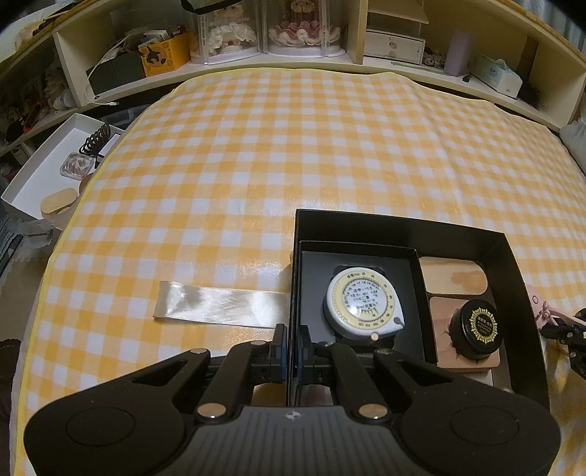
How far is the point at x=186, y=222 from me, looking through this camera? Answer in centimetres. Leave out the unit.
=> 26.7
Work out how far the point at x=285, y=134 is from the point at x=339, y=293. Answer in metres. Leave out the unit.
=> 0.257
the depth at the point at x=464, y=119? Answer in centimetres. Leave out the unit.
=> 40.4
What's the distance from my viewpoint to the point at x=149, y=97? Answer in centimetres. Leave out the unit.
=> 50.1
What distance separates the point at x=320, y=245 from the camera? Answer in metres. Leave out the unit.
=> 0.220
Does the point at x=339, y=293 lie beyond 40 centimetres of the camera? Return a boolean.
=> false
